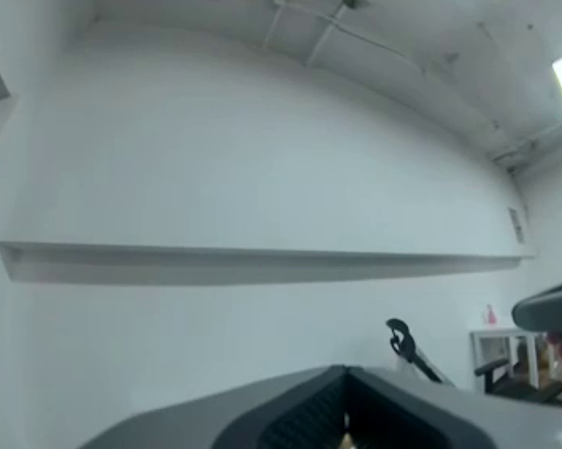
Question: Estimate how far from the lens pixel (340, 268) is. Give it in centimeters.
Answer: 124.8 cm

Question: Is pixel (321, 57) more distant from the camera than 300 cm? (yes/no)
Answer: No

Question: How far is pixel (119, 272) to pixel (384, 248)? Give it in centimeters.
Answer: 127.8 cm

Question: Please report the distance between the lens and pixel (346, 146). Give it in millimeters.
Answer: 1413 mm

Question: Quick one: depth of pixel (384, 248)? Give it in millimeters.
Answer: 1228 mm

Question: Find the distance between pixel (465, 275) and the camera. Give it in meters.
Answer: 1.587 m

